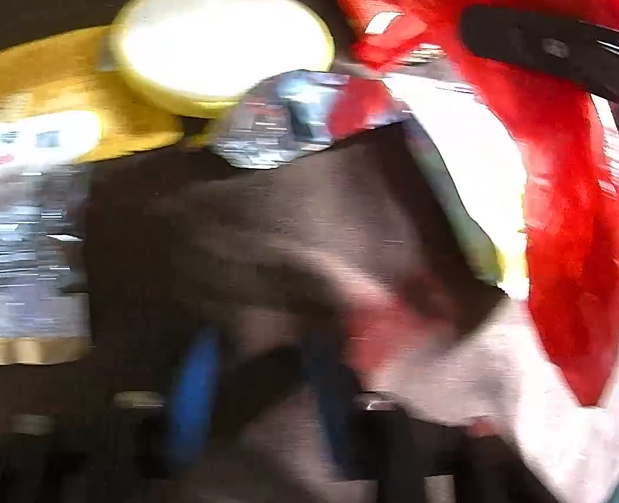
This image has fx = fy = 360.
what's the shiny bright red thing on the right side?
it looks like a red plastic bag or wrapper.

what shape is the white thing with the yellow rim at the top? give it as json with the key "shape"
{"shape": "oval"}

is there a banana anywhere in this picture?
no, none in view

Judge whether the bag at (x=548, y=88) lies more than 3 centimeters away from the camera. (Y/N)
Y

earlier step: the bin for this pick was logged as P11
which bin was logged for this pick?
bin P11

